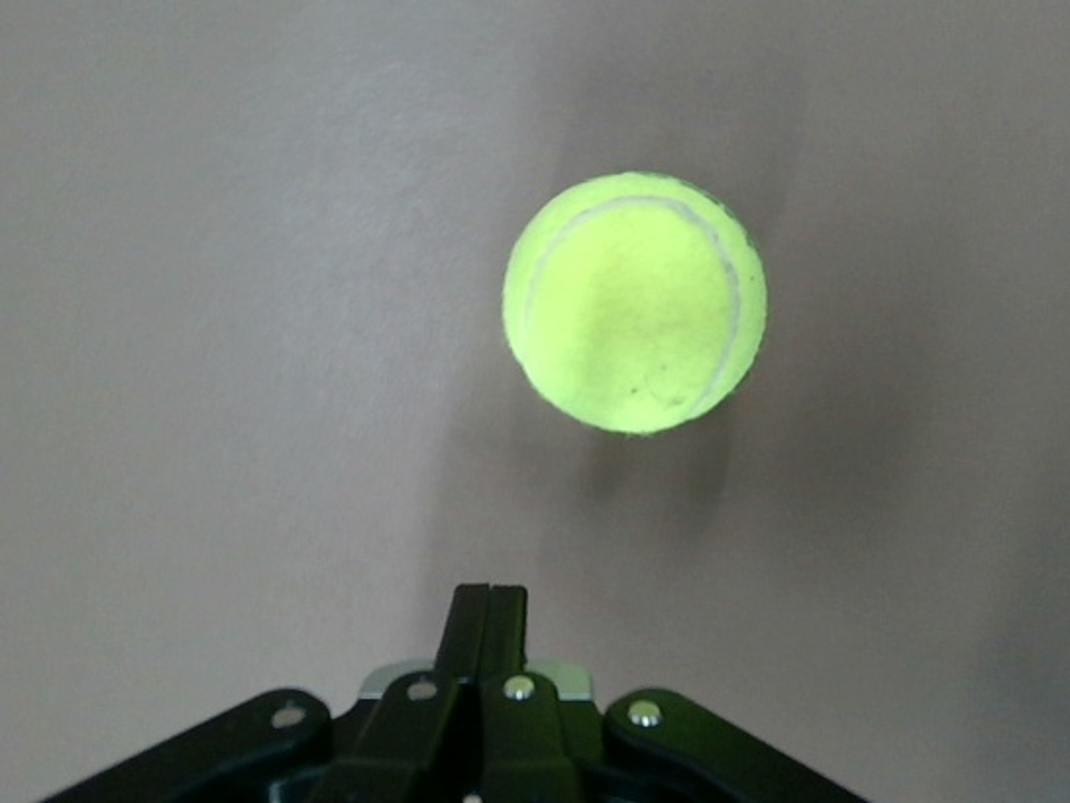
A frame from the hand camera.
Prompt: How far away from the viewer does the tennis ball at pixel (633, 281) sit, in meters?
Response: roughly 0.176 meters

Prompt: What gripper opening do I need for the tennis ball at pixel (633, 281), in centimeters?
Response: roughly 6.4 centimeters

